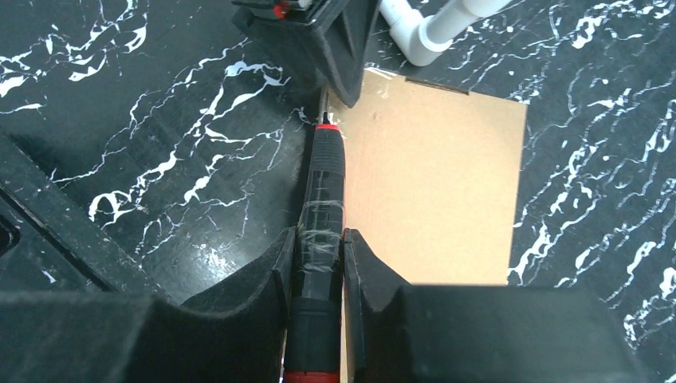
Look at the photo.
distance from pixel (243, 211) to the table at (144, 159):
9.8cm
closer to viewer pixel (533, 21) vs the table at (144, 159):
the table at (144, 159)
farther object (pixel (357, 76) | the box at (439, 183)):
the box at (439, 183)
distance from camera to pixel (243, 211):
32.3cm
